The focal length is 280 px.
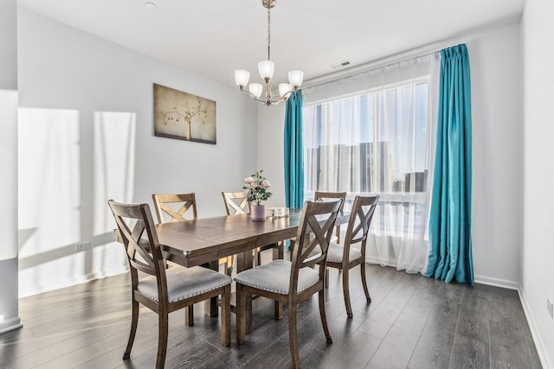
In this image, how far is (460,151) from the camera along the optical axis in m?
2.98

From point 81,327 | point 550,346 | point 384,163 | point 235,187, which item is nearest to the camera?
point 550,346

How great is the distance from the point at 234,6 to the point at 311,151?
7.71ft

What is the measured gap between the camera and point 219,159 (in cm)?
451

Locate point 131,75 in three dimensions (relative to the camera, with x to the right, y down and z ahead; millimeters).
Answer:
(-1804, -1349, 3412)

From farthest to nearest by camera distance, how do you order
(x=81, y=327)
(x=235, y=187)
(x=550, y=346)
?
(x=235, y=187)
(x=81, y=327)
(x=550, y=346)

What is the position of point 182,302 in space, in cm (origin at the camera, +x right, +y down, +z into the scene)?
(-54, 67, 158)

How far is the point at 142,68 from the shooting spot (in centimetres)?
351

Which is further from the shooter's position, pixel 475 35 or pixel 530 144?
pixel 475 35

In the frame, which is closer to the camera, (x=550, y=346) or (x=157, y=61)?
(x=550, y=346)

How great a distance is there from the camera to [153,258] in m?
1.49

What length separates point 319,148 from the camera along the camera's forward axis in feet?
14.0

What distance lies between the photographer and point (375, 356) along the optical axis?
171 cm

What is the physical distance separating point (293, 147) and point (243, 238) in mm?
3024

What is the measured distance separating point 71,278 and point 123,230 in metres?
1.95

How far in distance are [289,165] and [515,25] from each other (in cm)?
312

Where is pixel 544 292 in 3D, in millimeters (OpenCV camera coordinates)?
(1705, 691, 1761)

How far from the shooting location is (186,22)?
2.81 metres

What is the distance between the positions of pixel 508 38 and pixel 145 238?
3.83 meters

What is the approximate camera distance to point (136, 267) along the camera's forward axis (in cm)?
167

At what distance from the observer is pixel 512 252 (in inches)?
111

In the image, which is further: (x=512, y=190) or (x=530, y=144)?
(x=512, y=190)

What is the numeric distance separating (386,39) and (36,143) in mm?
3818
